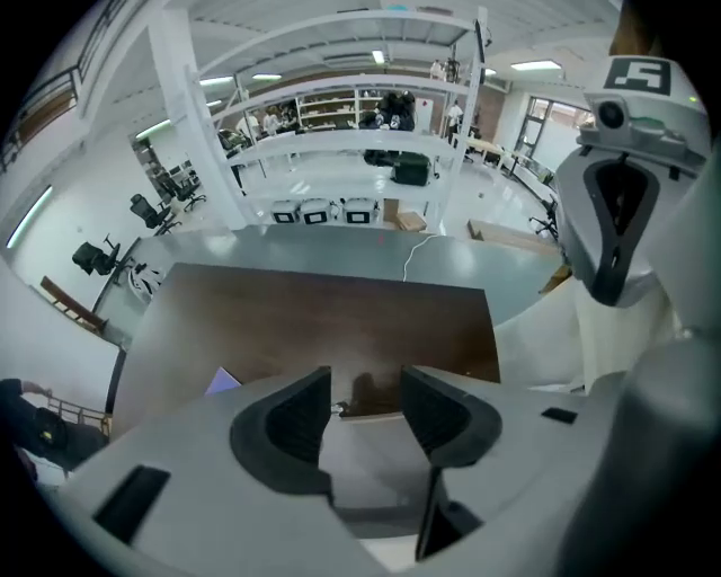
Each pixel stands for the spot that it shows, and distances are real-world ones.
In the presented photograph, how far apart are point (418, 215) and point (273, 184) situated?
1.61 meters

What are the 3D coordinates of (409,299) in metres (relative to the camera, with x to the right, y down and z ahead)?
(0.076, 0.021, 0.269)

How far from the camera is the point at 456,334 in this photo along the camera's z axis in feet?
0.76

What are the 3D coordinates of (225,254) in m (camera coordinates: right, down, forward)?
(-1.510, -0.352, 1.563)

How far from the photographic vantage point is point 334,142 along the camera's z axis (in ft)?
3.35

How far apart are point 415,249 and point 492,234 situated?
3.846 ft

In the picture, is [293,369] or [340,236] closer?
[293,369]

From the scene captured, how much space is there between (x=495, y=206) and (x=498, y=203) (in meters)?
0.23

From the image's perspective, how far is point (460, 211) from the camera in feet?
7.20

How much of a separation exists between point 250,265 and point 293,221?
0.72 m

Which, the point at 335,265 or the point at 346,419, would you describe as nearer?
the point at 346,419

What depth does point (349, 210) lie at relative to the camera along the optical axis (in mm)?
1639

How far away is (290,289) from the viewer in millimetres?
290

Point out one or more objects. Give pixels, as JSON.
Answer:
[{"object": "drawer", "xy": [363, 456]}]

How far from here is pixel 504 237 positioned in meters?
1.65

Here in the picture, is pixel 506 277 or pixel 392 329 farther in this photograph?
pixel 506 277

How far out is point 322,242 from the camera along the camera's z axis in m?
1.54

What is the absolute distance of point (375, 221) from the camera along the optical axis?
1.72 meters
